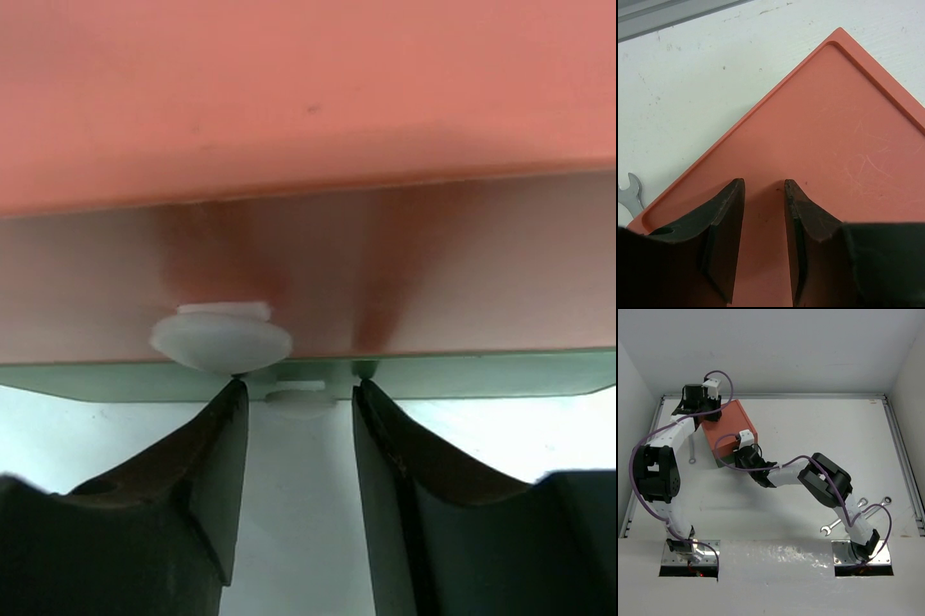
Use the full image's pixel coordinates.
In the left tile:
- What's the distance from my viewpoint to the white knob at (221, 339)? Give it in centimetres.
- approximately 8.1cm
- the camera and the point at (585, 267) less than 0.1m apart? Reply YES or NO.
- YES
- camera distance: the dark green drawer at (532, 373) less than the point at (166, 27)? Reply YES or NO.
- NO
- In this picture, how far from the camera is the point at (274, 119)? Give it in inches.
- approximately 2.1in
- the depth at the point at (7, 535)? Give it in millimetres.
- approximately 35mm
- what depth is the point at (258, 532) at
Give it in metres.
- approximately 0.174m
